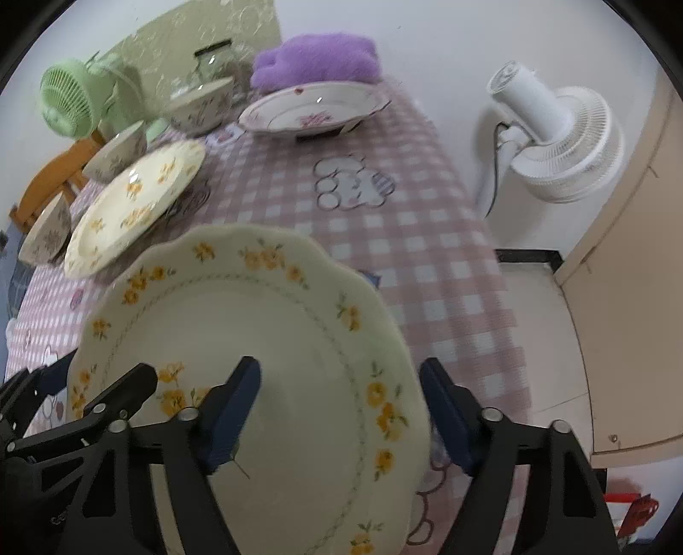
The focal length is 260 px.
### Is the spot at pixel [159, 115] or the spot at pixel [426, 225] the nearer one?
The spot at pixel [426, 225].

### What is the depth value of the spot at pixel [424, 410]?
8.3 cm.

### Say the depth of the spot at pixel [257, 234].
13.6 cm.

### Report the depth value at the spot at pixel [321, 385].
11.6 cm.

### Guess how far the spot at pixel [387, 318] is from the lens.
10.5 cm.

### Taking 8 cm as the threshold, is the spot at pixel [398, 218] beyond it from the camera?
Yep.

